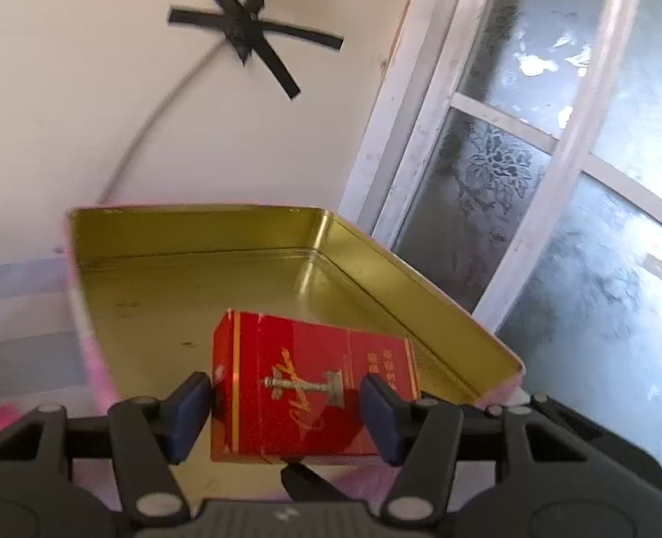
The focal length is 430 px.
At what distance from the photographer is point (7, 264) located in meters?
0.327

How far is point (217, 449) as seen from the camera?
116mm

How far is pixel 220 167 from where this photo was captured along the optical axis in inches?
19.20

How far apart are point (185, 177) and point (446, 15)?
45.9cm

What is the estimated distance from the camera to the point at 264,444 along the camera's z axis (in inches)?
4.57

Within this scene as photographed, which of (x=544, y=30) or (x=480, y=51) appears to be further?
(x=480, y=51)

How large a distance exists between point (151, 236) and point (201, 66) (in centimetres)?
18.8

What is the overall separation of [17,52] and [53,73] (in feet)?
0.139

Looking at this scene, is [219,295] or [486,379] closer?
[486,379]

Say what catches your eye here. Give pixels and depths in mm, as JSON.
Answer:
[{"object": "open pink tin", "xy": [192, 265], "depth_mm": 431}, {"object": "red box", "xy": [312, 394], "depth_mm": 132}]

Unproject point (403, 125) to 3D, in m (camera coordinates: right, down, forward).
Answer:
(0.114, -0.222, 0.626)

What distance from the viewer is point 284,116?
515 mm

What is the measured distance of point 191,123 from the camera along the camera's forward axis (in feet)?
1.404

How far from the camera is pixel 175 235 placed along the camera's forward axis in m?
0.415

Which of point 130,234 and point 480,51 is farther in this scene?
point 480,51

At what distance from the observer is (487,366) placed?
0.360 metres

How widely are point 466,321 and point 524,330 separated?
209 millimetres

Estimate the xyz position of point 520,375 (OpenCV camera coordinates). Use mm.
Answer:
(156, 85, 314)
